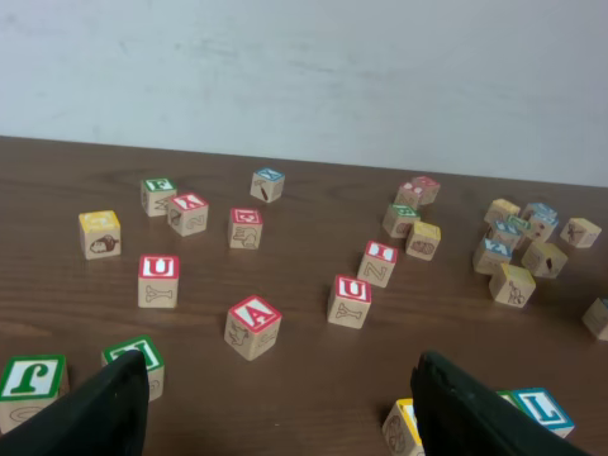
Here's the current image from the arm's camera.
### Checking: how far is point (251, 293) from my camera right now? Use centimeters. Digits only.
36.5

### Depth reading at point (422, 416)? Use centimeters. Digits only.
8.7

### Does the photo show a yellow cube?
Yes

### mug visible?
No

